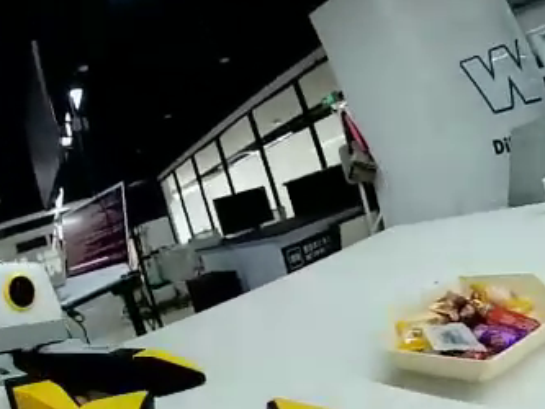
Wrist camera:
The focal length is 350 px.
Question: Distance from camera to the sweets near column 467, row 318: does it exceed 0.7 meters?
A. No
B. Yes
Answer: A.

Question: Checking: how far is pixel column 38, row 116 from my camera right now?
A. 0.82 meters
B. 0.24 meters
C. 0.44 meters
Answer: A.

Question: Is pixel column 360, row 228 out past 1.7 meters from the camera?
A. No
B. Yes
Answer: B.

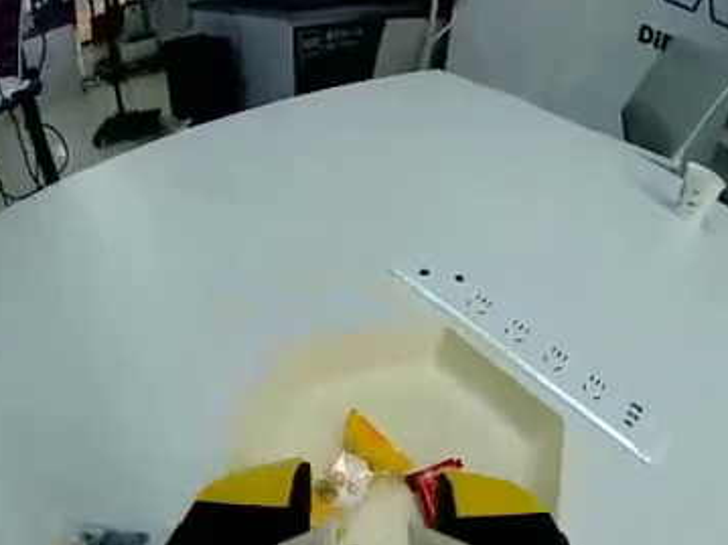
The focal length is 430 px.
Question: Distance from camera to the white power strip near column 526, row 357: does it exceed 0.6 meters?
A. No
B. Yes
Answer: A.

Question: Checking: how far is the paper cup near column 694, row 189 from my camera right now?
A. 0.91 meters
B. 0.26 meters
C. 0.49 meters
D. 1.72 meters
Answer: C.

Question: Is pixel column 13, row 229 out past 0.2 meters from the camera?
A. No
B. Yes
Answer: B.

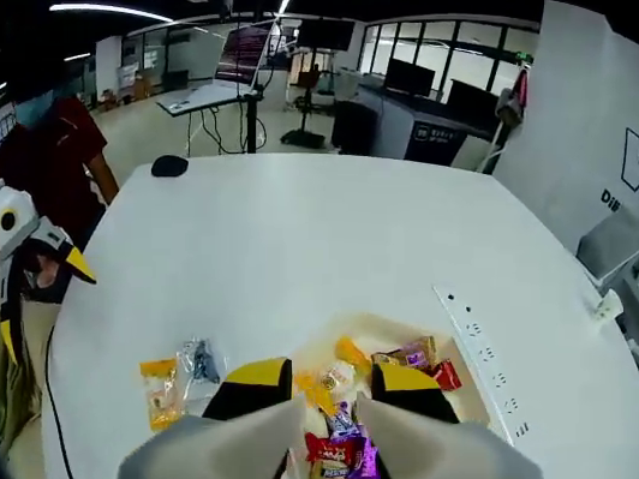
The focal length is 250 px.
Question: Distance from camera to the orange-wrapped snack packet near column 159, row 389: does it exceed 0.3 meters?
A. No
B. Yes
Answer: A.

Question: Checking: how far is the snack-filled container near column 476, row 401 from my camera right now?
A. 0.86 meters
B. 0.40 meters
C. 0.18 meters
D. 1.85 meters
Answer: C.

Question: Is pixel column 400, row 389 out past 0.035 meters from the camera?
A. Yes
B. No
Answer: A.

